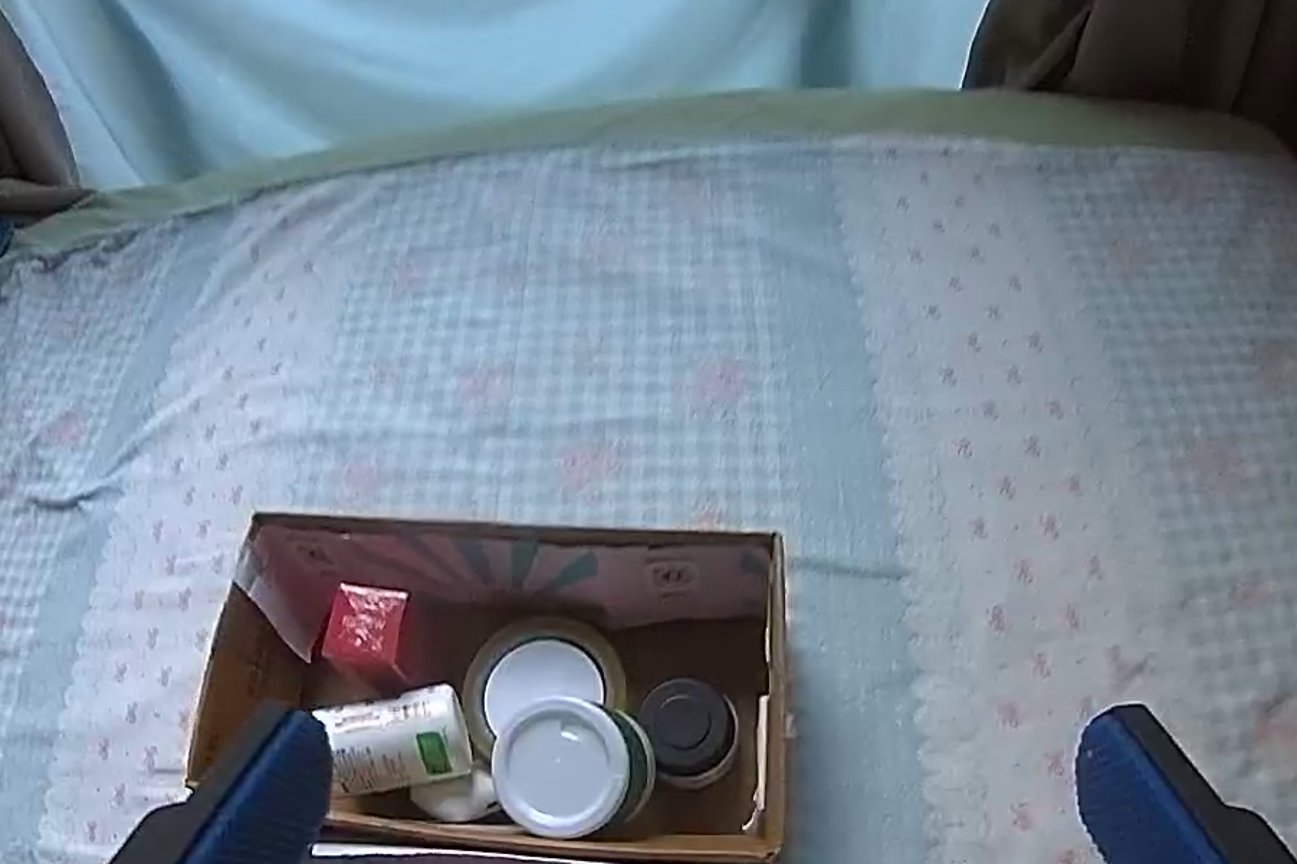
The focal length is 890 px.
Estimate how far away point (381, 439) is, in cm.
62.3
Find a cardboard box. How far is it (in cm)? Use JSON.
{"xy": [693, 604], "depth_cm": 50.3}
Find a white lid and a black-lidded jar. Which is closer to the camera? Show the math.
White lid: at (557, 759), depth ≈ 39.3 cm
Black-lidded jar: at (685, 720), depth ≈ 44.5 cm
Comparison: 39.3 < 44.5
Closer to the camera: white lid
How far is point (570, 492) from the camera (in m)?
0.582
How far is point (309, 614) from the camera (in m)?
0.520
